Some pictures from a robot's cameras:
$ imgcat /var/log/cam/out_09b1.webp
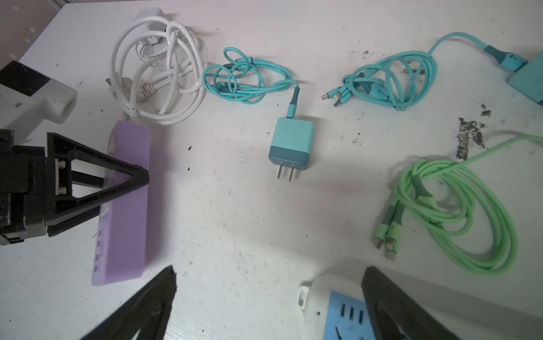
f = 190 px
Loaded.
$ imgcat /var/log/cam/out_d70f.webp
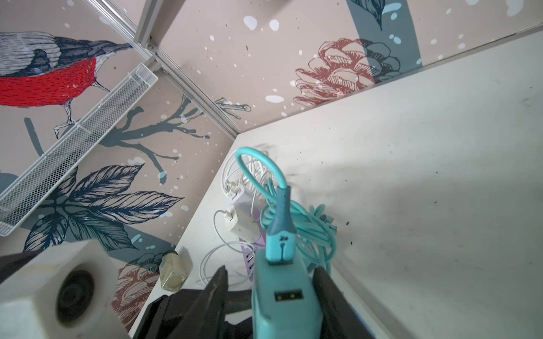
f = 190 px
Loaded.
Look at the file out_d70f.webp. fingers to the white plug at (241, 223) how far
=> Estimated at 22.6 centimetres.
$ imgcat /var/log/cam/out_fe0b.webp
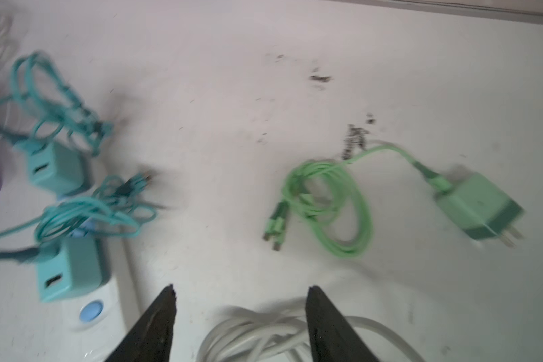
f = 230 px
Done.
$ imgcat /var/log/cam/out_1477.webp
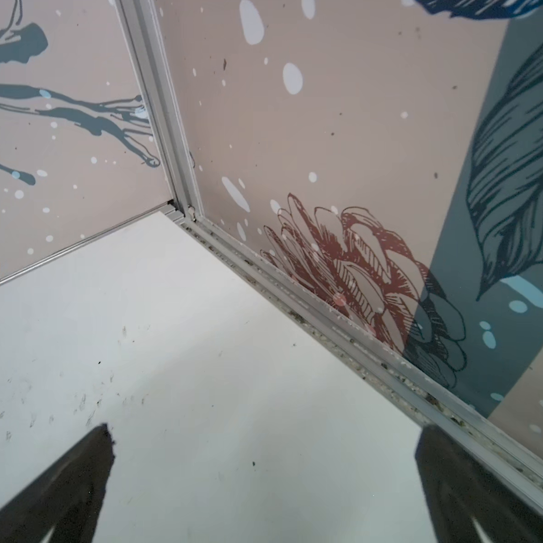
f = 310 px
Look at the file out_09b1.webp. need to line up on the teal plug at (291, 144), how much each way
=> Go 2.1 centimetres to the right and 2.0 centimetres up.
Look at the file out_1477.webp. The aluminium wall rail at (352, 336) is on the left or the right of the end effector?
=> Confirmed: right.
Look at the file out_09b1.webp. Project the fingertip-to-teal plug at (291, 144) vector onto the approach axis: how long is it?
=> Roughly 12.3 centimetres ahead of the tips.
